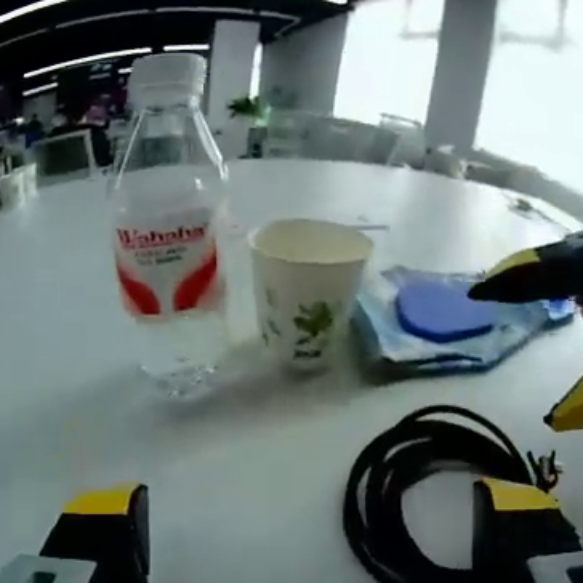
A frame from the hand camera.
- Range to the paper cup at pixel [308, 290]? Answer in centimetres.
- Close to 17.1 cm.
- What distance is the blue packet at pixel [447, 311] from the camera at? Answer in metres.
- Around 0.271 m.
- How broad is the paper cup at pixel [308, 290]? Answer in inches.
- 2.3 in, roughly.
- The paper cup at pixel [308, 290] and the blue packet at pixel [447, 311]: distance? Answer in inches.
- The distance is about 6.2 in.
